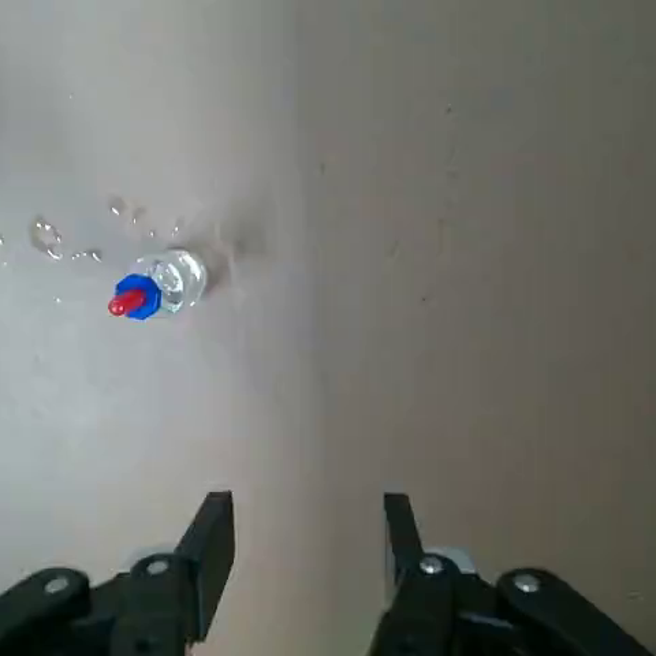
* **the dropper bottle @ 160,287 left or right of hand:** left
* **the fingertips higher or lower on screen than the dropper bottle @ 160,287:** lower
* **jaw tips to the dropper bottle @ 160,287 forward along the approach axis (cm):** 27.1
